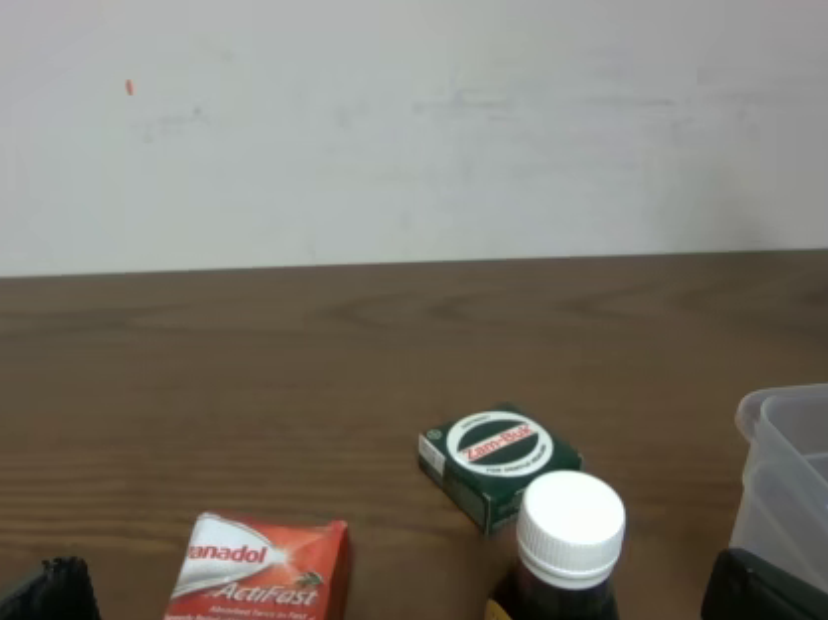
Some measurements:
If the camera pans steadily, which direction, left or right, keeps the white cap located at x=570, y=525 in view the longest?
right
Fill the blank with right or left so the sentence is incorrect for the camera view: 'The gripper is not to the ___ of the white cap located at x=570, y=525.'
left
